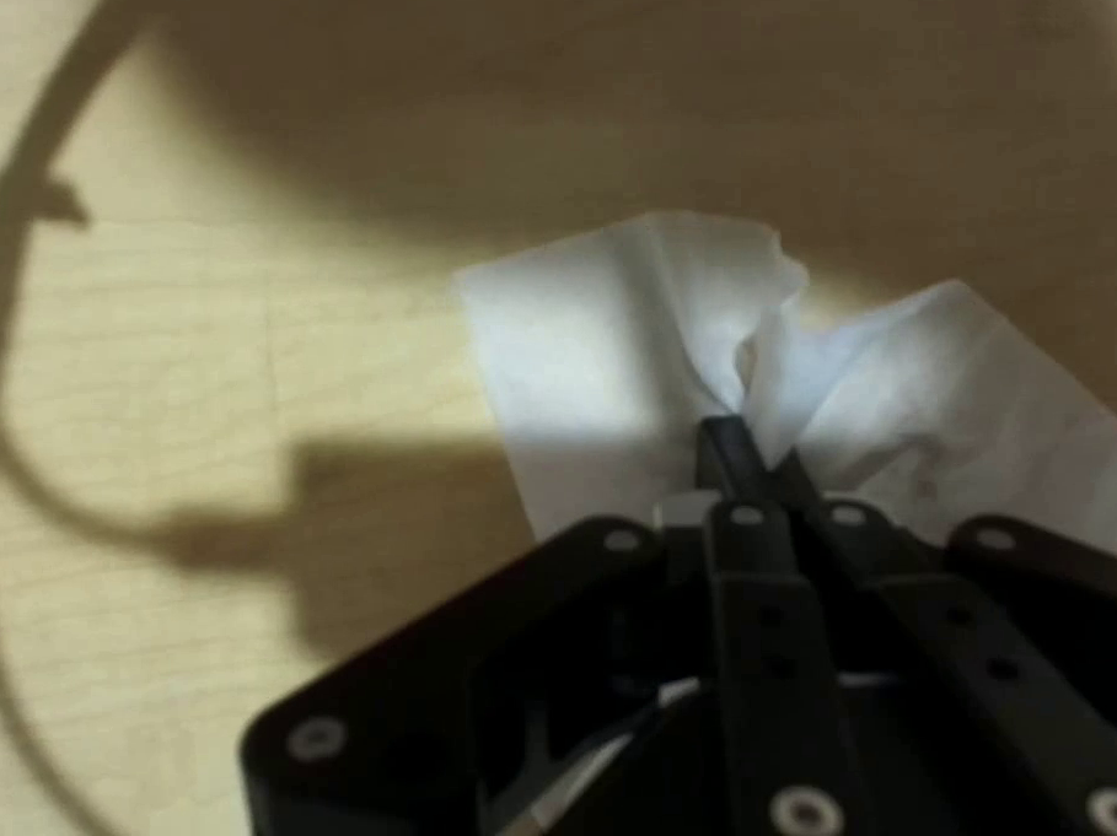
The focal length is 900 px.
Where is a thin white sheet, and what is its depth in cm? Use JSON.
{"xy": [585, 345], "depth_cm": 17.6}
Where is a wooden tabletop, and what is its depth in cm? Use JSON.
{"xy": [166, 357], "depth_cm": 18.2}
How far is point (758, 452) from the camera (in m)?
0.154
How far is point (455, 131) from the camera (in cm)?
17.5
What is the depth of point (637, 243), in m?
0.173
